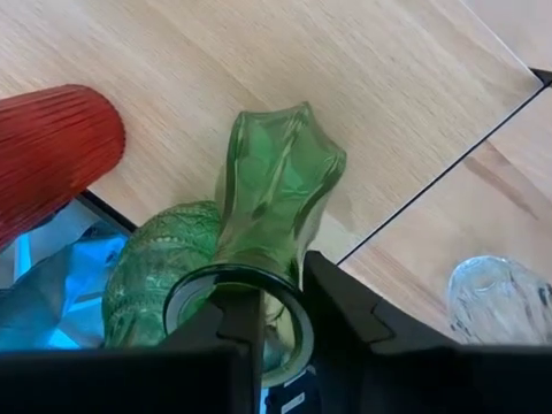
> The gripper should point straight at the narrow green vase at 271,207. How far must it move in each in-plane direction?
Left 0.5 centimetres, up 1.4 centimetres
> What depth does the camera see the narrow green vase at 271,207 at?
Approximately 11.7 centimetres
